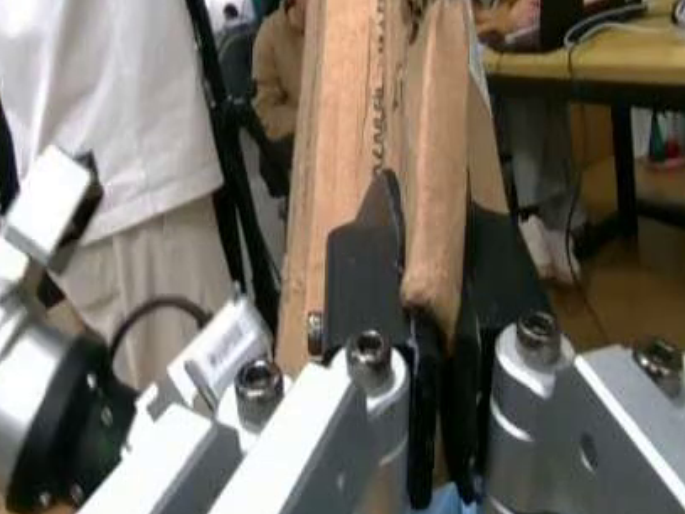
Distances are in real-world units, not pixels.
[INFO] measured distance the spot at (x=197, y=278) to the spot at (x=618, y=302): 1555 millimetres.
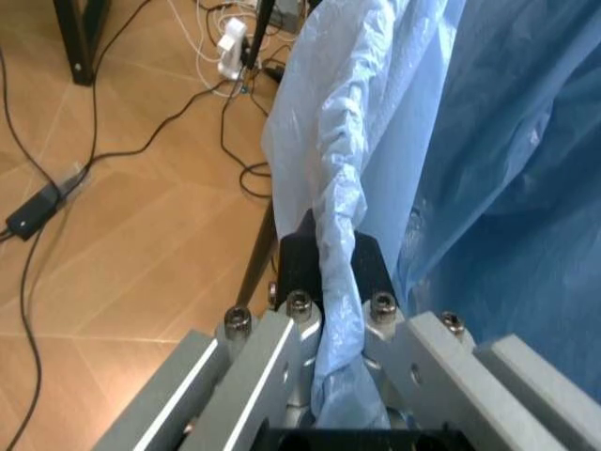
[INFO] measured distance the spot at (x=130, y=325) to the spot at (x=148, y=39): 887 millimetres.
